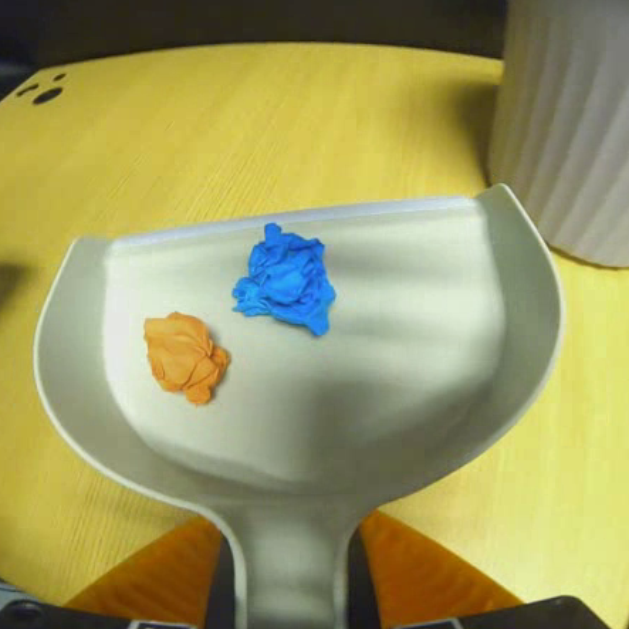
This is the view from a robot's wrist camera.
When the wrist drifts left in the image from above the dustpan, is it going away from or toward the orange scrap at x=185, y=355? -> Toward.
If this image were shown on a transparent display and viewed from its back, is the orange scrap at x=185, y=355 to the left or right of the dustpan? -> Right.
